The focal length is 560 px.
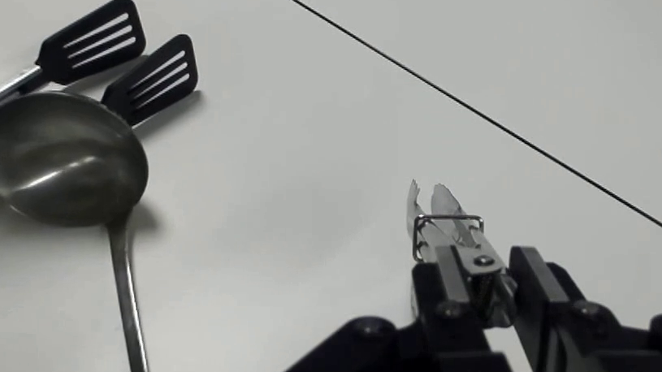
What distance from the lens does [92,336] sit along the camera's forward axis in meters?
0.32

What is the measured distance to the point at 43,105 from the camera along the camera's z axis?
339 mm

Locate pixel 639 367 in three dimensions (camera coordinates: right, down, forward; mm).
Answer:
(56, 33, 94)

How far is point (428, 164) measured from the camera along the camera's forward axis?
43.8 cm

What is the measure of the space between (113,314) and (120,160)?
0.302 ft

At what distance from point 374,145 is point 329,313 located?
0.516 ft

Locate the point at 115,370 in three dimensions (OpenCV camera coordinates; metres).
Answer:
(-0.115, 0.100, 0.305)

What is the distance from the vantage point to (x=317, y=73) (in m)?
0.50

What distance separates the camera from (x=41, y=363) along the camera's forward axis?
0.30 metres

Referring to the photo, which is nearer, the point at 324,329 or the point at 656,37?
the point at 324,329

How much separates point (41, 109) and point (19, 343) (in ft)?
0.43

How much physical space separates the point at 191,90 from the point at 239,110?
40mm

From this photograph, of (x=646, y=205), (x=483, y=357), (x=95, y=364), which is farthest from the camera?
(x=646, y=205)

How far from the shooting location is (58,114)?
0.34 metres

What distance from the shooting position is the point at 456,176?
1.417 feet

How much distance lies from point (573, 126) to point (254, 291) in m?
0.33

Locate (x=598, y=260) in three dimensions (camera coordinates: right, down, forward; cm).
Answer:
(19.6, 5.4, 38.9)

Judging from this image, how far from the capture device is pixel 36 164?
35.1 cm

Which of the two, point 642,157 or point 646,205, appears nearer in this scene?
point 646,205

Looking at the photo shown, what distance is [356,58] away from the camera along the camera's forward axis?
521 millimetres

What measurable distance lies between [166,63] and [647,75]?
18.48 inches

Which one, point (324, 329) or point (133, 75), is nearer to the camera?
point (324, 329)

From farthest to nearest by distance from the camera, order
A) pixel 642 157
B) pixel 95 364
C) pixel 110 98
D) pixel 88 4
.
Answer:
pixel 88 4 → pixel 642 157 → pixel 110 98 → pixel 95 364
